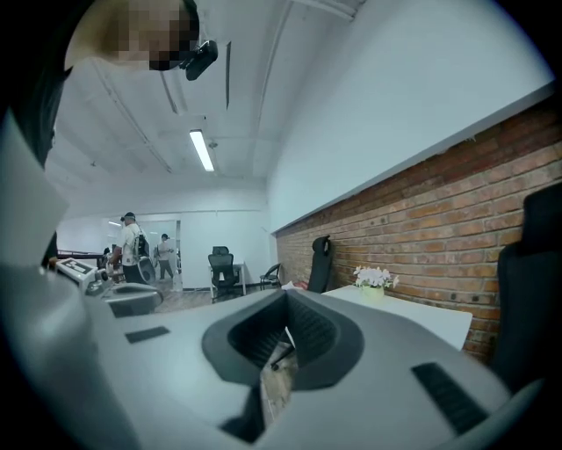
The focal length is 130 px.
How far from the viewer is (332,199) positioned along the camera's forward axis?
1007 mm

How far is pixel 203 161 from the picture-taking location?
2.33 m

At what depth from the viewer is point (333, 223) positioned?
1227mm

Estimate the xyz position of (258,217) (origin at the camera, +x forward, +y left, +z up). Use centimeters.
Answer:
(355.4, 76.4, 17.1)

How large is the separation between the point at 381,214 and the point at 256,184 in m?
3.49

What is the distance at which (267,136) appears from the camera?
2264 millimetres

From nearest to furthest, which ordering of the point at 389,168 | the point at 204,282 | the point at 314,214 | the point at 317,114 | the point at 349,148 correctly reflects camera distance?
1. the point at 389,168
2. the point at 349,148
3. the point at 317,114
4. the point at 314,214
5. the point at 204,282

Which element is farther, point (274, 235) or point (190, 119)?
point (274, 235)

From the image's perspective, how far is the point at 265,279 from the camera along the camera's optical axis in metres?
2.93

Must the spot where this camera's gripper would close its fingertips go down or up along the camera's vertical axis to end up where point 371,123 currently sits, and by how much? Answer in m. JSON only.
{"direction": "up", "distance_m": 0.627}

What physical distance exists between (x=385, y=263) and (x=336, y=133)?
0.99 meters

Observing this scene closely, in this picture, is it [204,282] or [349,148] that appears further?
[204,282]

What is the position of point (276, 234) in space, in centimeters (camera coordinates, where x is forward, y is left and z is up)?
(344.9, 27.3, -27.6)

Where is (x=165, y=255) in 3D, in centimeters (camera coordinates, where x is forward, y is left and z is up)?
(276.0, 325.7, -85.0)

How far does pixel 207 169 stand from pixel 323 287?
10.548 ft

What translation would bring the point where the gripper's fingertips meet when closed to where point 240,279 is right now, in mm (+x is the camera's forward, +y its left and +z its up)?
(2854, 1119, -1312)

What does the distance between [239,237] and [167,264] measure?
85.21 inches

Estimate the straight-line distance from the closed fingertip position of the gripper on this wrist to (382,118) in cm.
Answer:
89.6

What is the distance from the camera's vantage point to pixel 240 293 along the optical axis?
2703 millimetres

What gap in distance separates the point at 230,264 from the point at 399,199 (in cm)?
274.5

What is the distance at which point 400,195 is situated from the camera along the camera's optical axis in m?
0.60

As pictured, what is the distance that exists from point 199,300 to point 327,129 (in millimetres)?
3482

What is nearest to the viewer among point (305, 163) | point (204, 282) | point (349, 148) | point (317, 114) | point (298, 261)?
point (349, 148)

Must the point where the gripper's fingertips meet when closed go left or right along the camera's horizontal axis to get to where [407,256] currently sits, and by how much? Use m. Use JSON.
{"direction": "right", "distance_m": 0.671}

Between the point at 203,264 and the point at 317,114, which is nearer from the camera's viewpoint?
the point at 317,114

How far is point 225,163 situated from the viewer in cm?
296.9

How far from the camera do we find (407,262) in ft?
1.84
